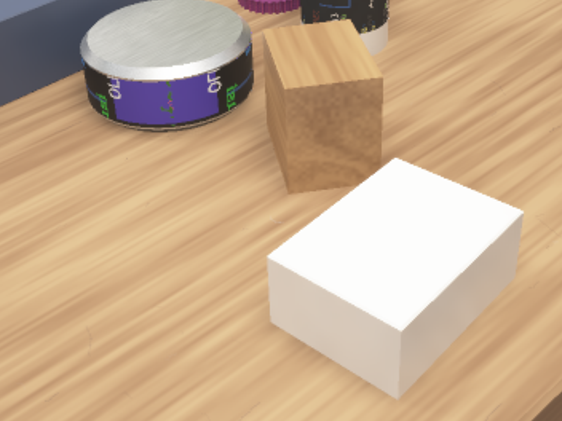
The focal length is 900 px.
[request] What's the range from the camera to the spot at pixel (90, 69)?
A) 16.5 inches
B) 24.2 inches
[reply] A
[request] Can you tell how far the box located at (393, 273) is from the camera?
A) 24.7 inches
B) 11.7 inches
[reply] B
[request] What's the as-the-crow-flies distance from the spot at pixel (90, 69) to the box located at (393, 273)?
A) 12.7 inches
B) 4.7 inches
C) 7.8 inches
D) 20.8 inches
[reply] C
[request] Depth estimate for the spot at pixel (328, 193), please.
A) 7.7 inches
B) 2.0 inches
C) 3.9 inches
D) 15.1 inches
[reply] D
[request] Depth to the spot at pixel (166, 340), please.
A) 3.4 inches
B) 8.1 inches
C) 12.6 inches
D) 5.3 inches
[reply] C
